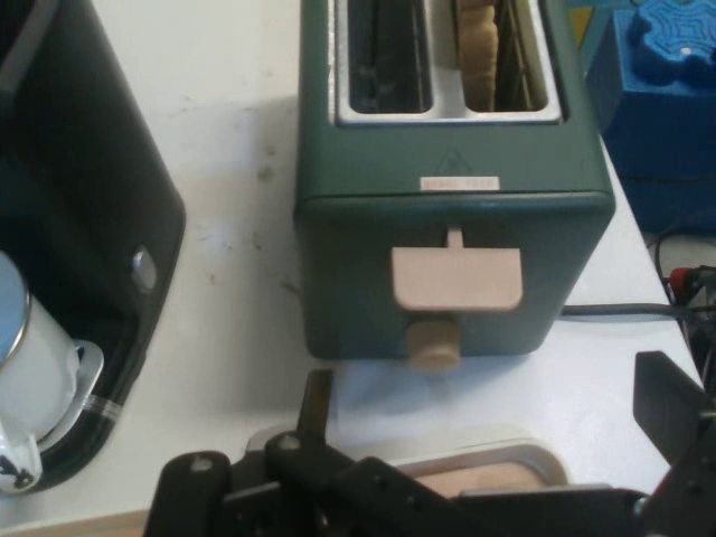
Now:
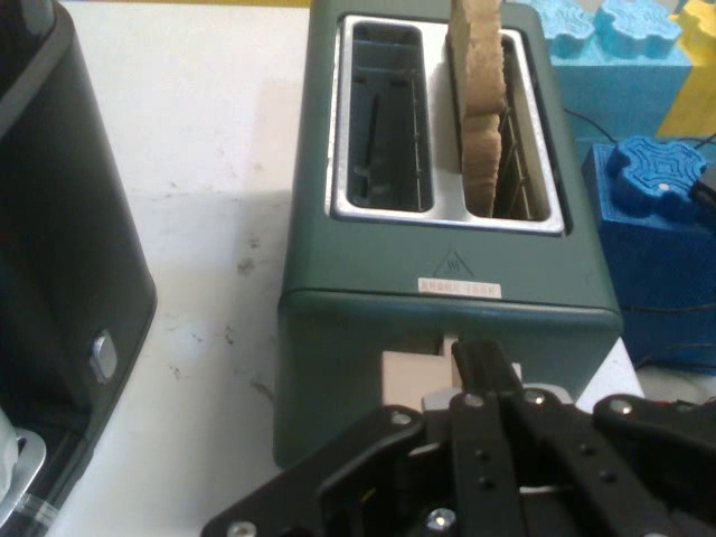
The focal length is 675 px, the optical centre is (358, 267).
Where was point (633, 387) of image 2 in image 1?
[644, 259]
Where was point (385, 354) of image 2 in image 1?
[394, 250]
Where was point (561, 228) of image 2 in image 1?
[558, 116]
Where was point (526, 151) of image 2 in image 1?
[524, 39]
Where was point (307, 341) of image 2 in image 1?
[323, 244]
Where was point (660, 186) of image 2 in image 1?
[682, 50]
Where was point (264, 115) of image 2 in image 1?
[268, 18]
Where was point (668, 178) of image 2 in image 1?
[690, 41]
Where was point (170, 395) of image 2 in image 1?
[208, 300]
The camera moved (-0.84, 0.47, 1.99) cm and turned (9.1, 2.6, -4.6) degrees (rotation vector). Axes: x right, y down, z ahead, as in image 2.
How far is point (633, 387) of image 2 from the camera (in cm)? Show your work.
In image 1: (644, 259)
Lens distortion: small
Corrected for the turn = (644, 259) rotated by (-9.1, -2.6, 4.6) degrees = (607, 388)
Shift in x = 607 - 633 = -26 px
Pixels from centre = 607 - 358 = 249 px
Depth = (focal length * move right - pixels from centre * move ahead) / shift = (675 * (-0.84) - 249 * 1.99) / (-26) = (-567 - 495.51) / (-26) = -1062.51 / (-26) = 40.9 cm
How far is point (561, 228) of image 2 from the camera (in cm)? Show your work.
In image 1: (558, 116)
Lens distortion: small
Corrected for the turn = (558, 116) rotated by (-9.1, -2.6, 4.6) degrees = (528, 241)
Shift in x = 528 - 561 = -33 px
Pixels from centre = 528 - 358 = 170 px
Depth = (focal length * move right - pixels from centre * move ahead) / shift = (675 * (-0.84) - 170 * 1.99) / (-33) = (-567 - 338.3) / (-33) = -905.3 / (-33) = 27.4 cm
